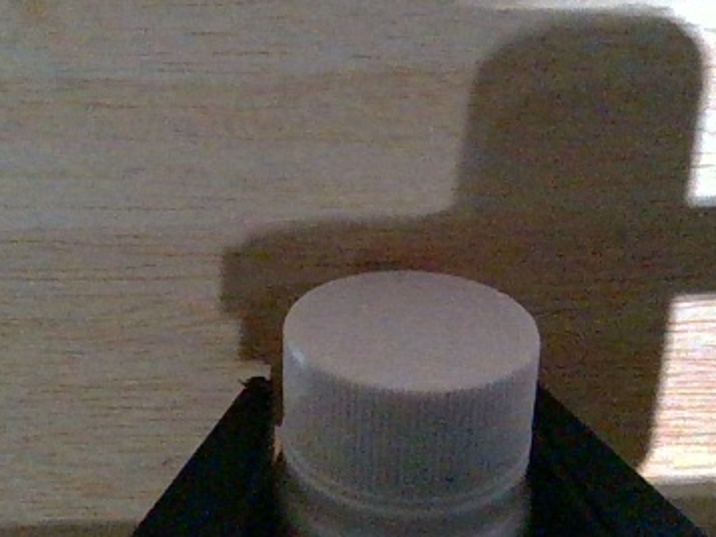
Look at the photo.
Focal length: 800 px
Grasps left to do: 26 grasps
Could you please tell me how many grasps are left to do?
There are 26 grasps left to do.
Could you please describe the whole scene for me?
A pale, round cap with ridged sides is at the bottom centre of the view, with dark gripper parts on either side of it. Behind it is a light wood-grain surface with a large dark shadow across it, and brighter patches of light show along the right side.
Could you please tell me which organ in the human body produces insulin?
The pancreas
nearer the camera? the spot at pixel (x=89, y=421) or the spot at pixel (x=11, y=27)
The spot at pixel (x=11, y=27)
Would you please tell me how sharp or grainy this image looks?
The image is rather soft and grainy, with visible noise across it.
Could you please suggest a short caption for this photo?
A ridged white cap seen up close above a wood-grain surface.
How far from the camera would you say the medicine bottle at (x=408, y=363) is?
7.9cm
